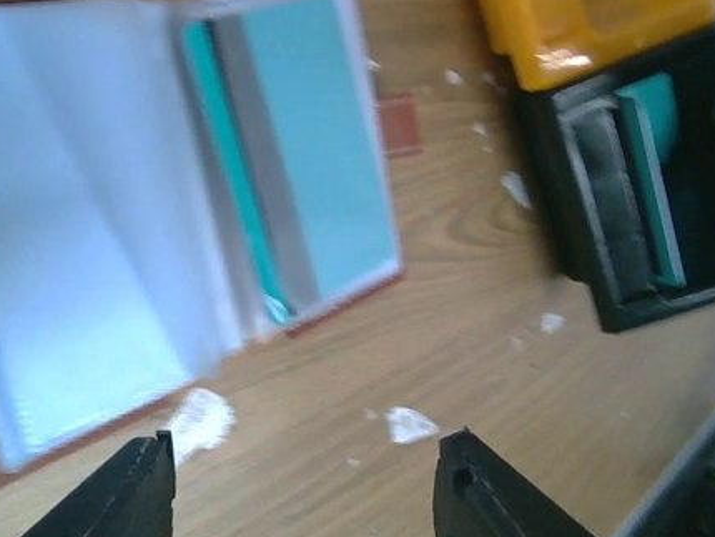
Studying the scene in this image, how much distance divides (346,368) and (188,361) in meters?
0.069

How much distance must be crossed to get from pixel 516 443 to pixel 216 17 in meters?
0.228

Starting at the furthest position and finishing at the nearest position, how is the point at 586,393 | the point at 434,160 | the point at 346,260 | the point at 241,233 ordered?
the point at 586,393 → the point at 434,160 → the point at 346,260 → the point at 241,233

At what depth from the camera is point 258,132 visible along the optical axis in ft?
0.577

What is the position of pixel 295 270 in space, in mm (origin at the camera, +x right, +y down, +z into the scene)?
(-18, 0, 189)

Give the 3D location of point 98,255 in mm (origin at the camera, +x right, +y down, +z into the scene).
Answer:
(-60, -3, 147)

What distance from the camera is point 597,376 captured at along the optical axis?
36.3cm

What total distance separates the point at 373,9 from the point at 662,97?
0.187 m

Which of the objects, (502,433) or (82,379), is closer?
(82,379)

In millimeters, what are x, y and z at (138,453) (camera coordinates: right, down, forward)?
(-29, 24, 85)

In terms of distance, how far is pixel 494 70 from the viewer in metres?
0.282

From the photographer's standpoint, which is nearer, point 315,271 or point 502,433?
point 315,271

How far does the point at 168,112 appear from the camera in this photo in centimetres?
15.8

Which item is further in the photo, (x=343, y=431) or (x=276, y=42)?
(x=343, y=431)

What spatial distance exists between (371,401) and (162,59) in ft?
0.443

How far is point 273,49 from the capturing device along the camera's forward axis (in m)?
0.177

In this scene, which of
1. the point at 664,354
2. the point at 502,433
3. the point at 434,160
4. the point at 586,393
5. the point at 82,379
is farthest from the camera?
the point at 664,354

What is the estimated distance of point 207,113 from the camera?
0.165m

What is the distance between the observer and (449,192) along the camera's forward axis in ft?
0.859

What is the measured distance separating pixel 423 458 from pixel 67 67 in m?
0.187

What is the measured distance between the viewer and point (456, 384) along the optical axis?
26.9cm

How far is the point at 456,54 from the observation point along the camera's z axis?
0.262m

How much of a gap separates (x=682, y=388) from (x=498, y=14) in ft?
1.051
